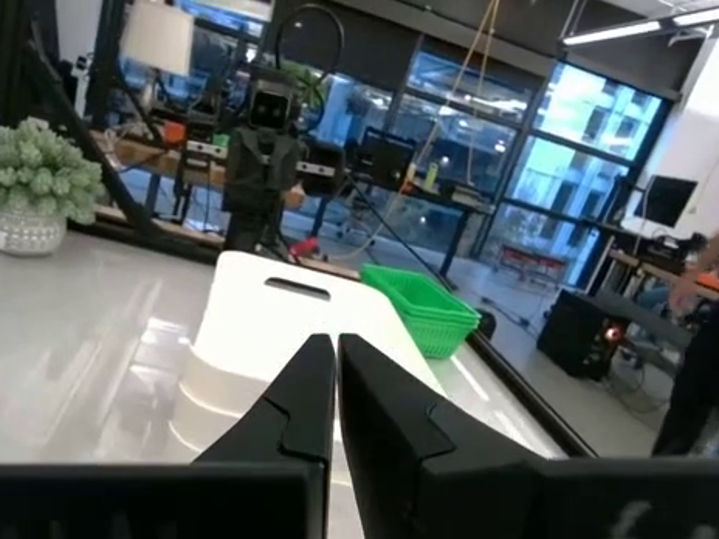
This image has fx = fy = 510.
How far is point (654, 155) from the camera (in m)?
4.256
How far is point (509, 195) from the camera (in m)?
4.534
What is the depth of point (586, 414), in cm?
291.4
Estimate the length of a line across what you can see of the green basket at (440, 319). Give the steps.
True size ~ 17.2 cm
Edges: (373, 264), (461, 343)
Size in pixels = sqrt((461 - 373)**2 + (343 - 264)**2) = 118 px
